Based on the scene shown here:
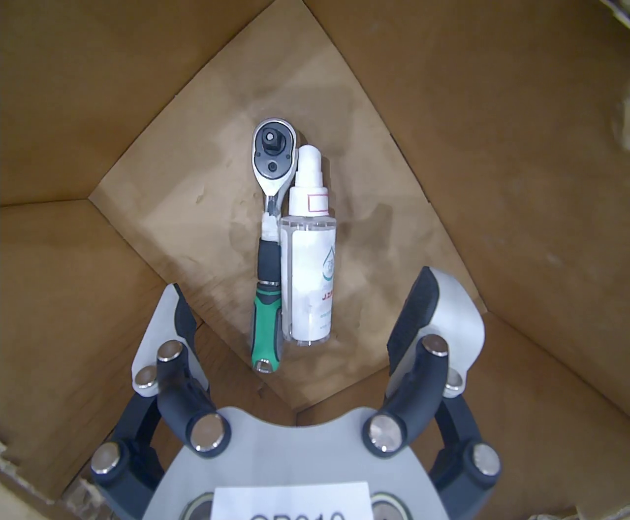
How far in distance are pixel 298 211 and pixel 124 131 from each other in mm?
136

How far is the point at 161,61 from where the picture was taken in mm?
135

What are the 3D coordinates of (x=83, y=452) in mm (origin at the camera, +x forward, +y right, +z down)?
(104, -112, 100)

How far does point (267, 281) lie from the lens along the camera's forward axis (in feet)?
0.63

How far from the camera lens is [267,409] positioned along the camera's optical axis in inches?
8.85

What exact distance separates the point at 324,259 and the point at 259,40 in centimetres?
16.0

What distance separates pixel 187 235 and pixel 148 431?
6.12 inches

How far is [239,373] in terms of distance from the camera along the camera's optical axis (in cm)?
22.4

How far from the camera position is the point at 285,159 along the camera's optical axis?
16.0 centimetres

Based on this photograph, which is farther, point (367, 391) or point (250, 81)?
point (367, 391)

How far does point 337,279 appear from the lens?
20.9 centimetres

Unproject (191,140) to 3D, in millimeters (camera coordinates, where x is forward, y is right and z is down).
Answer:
(180, -92, -84)

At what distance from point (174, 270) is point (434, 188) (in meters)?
0.22

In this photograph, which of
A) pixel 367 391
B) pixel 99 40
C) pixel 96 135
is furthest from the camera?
pixel 367 391

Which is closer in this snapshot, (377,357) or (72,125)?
(72,125)

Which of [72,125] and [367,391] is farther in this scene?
[367,391]

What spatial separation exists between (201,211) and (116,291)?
0.09 m

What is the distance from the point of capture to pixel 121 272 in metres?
0.18

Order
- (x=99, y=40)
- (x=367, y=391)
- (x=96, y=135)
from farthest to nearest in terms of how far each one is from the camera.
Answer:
(x=367, y=391) > (x=96, y=135) > (x=99, y=40)

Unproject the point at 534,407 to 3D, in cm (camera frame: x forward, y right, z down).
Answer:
(13.5, 13.9, 9.8)

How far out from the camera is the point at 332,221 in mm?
166

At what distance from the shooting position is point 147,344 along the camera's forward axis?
0.09 m

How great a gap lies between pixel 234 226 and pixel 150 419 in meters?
0.14
